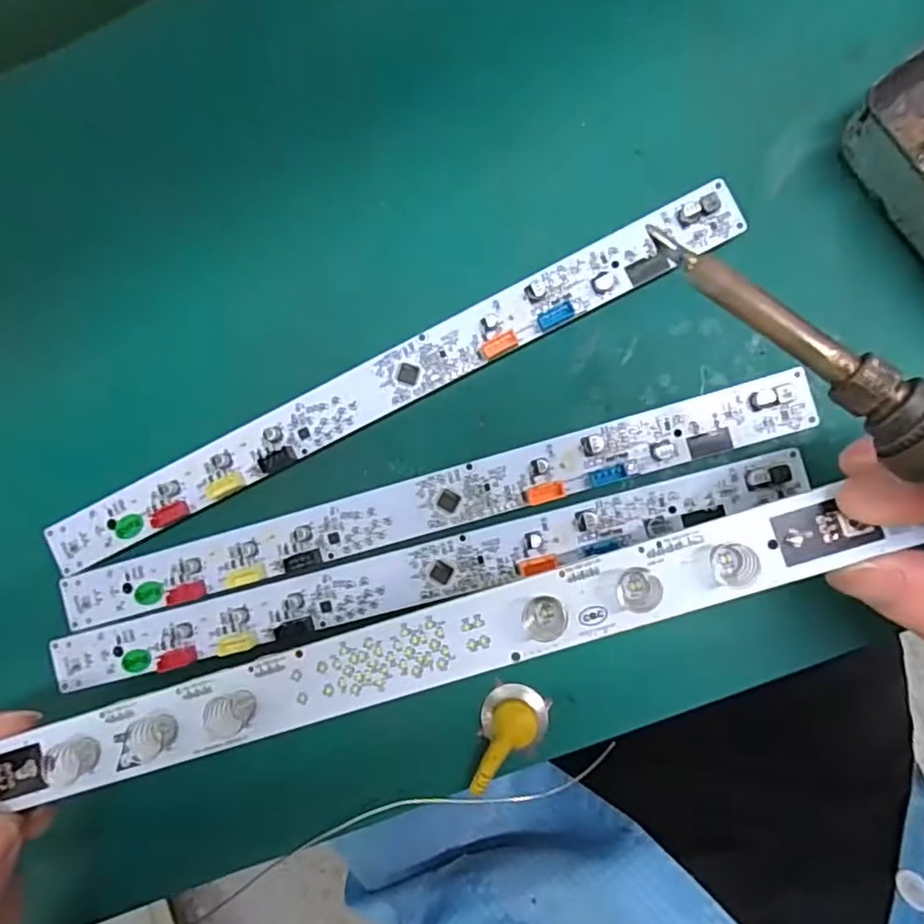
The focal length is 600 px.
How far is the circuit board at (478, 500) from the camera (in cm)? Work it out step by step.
Edges: (66, 610), (811, 396)
True size ≈ 28.7 cm
Size in the image = sqrt((811 - 66)^2 + (610 - 396)^2) = 775 px
Depth = focal length * true size / size in the image = 600 * 28.7 / 775 = 22.2 cm
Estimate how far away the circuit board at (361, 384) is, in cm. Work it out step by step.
Edges: (51, 556), (736, 203)
True size ≈ 28.9 cm
Size in the image = sqrt((736 - 51)^2 + (556 - 203)^2) = 771 px
Depth = focal length * true size / size in the image = 600 * 28.9 / 771 = 22.5 cm
